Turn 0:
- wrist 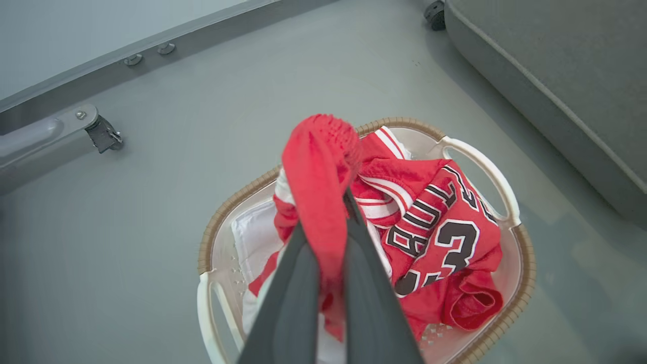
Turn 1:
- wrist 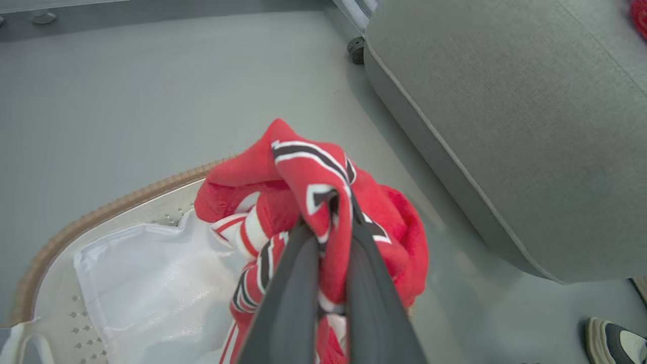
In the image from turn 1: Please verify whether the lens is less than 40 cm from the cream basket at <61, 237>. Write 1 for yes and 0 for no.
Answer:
1
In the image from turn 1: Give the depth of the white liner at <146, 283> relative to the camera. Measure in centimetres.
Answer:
~24.7 cm
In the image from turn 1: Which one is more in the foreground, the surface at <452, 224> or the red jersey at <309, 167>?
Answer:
the red jersey at <309, 167>
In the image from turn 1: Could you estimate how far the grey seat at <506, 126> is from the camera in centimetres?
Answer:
~32.6 cm
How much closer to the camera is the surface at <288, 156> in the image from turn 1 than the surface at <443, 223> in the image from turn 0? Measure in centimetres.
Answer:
14.3 cm
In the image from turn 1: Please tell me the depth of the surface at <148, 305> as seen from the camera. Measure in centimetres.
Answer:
~24.5 cm
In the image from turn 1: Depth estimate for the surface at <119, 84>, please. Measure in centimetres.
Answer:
~39.4 cm
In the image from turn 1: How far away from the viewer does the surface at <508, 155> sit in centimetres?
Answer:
~33.7 cm
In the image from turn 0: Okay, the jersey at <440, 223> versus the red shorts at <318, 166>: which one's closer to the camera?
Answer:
the red shorts
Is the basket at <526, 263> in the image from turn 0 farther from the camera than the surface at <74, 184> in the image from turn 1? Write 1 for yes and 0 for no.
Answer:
0
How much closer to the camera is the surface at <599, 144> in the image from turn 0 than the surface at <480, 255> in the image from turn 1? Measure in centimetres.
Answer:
16.2 cm
